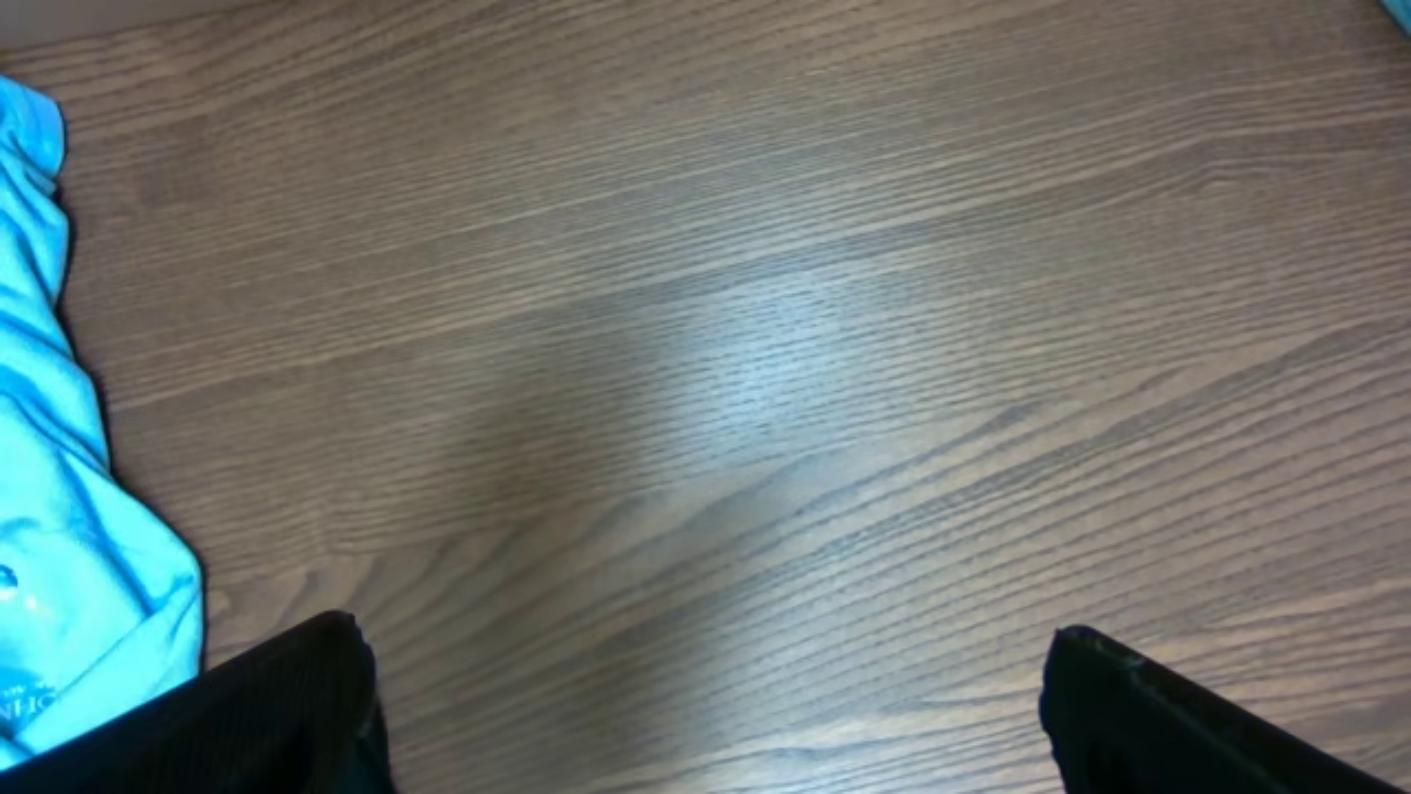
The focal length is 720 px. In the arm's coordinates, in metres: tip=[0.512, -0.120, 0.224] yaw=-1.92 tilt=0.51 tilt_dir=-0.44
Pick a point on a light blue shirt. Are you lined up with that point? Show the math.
Light blue shirt: at (100, 574)
Where the gripper would land: (677, 501)
Error right in the image: about -0.236 m
Error up in the image: about -0.030 m
Image right, in the arm's axes = (cos(yaw), sin(yaw)) = (cos(-1.92), sin(-1.92)) = (-0.342, -0.940)
Image up, in the arm's axes = (-sin(yaw), cos(yaw)) = (0.940, -0.342)
Move = error right * image right + error up * image up = -0.236 * (-0.342, -0.940) + (-0.030) * (0.940, -0.342) = (0.053, 0.232) m
Goal = tip + move = (0.512, -0.120) + (0.053, 0.232) = (0.565, 0.112) m
Distance to move = sqrt(0.053^2 + 0.232^2) = 0.238 m
Lined up (within 0.02 m)? 0.238 >= 0.02, so no
